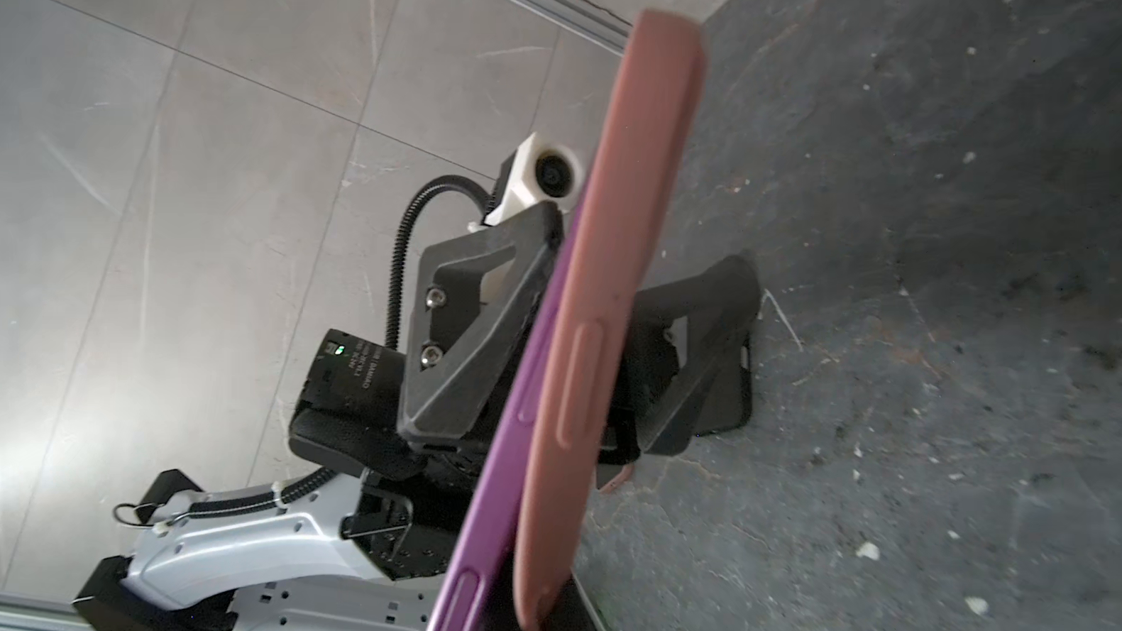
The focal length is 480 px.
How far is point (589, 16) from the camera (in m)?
0.781
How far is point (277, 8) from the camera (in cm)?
69.7
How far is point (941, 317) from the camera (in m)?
0.263
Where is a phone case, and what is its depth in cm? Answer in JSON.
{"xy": [618, 222], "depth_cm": 7.0}
